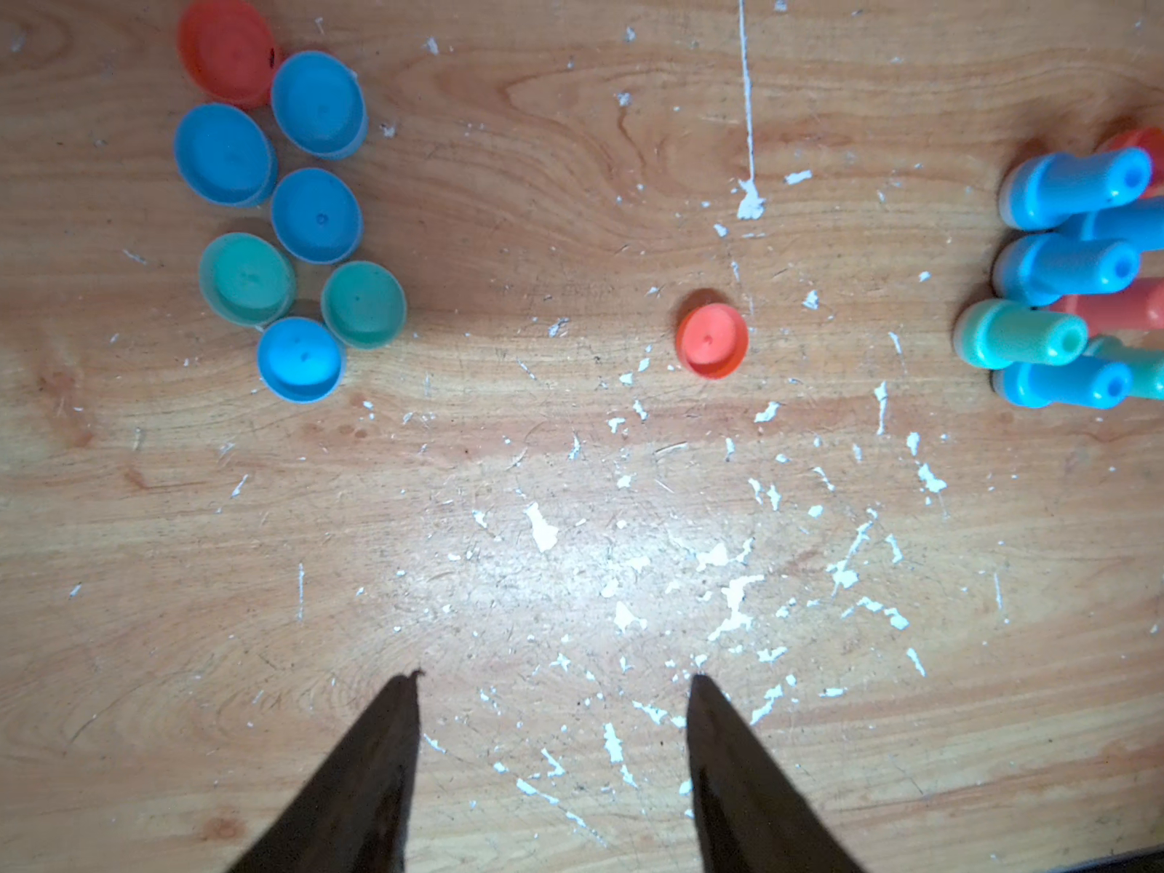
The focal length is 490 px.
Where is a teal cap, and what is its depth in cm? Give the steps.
Pixel: (361, 295)
Edges: (335, 334), (393, 276)
Span in pixels = sqrt((393 - 335)**2 + (334 - 276)**2) = 82 px
True span ~ 2.7 cm
Distance from the camera = focal length * true span / span in pixels = 490 * 2.7 / 82 = 16.1 cm
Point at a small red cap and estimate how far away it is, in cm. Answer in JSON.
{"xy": [226, 44], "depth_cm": 14.4}
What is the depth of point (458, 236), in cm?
16.8
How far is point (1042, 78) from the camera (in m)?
0.190
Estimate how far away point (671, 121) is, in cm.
17.1
